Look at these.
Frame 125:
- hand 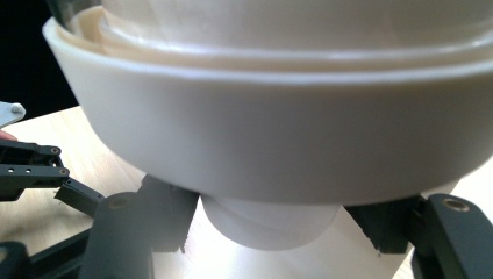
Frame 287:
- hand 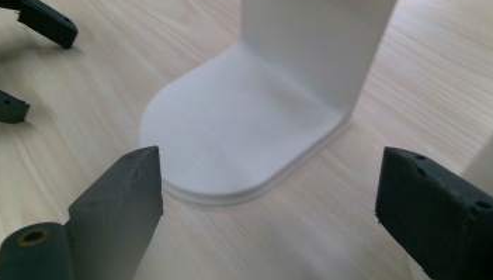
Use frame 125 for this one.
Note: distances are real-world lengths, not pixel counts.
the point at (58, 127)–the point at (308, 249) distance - 0.384 meters
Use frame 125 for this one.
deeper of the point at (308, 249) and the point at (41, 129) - the point at (41, 129)
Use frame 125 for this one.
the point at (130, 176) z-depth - 0.281 meters
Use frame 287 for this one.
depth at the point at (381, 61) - 0.240 meters
